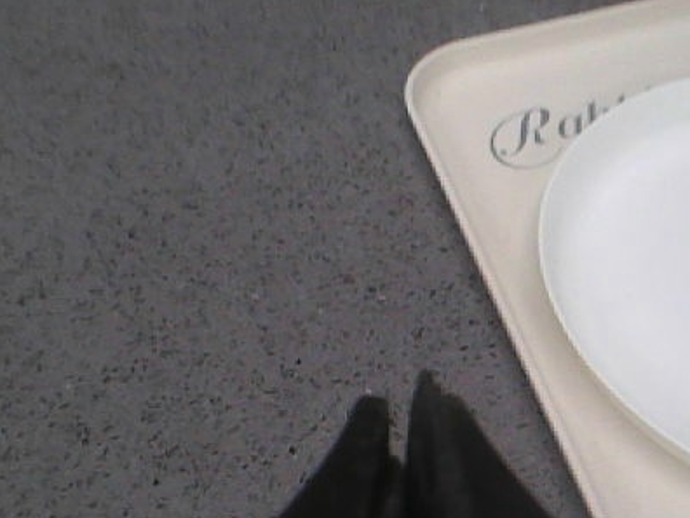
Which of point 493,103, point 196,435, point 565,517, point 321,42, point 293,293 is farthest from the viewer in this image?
point 321,42

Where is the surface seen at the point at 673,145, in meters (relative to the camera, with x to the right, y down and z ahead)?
(0.127, -0.044, 0.324)

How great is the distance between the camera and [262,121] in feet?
1.20

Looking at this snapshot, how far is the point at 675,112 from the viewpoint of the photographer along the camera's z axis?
0.32 metres

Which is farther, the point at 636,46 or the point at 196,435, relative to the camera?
the point at 636,46

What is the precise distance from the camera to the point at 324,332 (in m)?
0.29

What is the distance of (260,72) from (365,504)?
32.2 centimetres

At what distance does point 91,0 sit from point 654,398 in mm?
328

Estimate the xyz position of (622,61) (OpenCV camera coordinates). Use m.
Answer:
(0.122, -0.087, 0.370)

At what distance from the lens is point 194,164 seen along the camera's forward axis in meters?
0.35

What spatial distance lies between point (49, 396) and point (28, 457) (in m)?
0.02

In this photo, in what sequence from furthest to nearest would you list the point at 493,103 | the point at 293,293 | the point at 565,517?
the point at 493,103, the point at 293,293, the point at 565,517

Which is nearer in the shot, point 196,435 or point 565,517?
point 565,517

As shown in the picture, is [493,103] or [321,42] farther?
[321,42]

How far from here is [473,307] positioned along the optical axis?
29.0cm

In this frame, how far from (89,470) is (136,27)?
233mm

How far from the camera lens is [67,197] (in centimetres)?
34.2

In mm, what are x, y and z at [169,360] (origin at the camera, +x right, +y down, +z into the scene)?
(-57, 33, 286)

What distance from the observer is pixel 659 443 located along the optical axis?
0.24m

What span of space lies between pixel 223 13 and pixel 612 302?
24.2 cm

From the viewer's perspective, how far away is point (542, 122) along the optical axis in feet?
1.14

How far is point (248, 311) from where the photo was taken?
0.30 metres

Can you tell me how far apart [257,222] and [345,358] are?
72 millimetres
